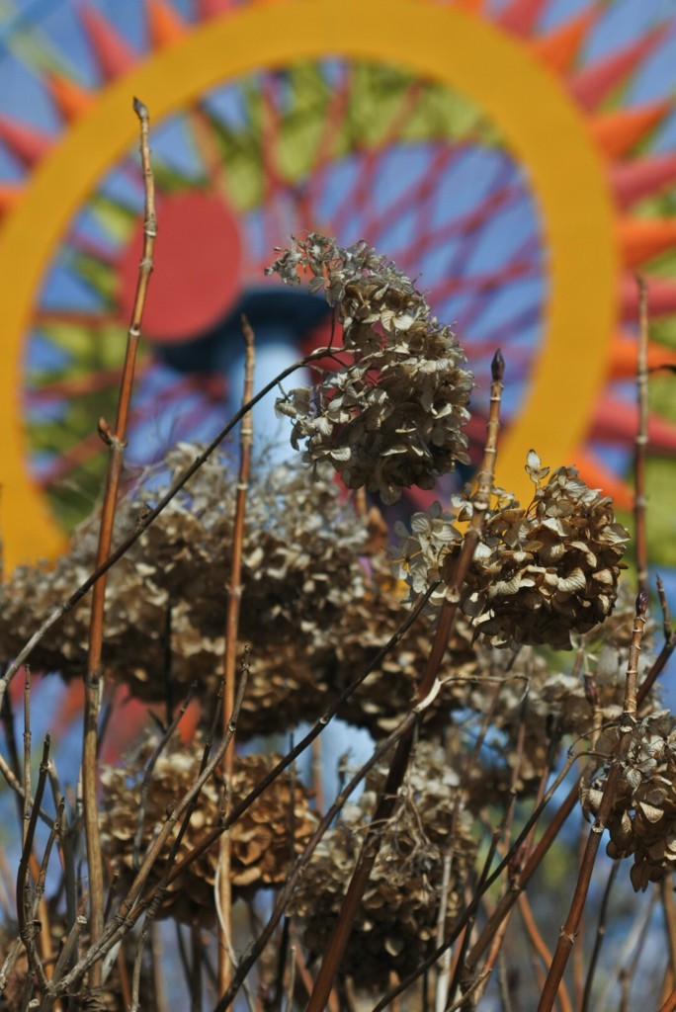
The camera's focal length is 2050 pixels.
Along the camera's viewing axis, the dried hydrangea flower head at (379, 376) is 3.8 ft out.
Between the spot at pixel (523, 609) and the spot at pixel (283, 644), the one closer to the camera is the spot at pixel (523, 609).
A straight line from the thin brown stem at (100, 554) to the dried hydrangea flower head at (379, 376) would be 0.6 ft long.
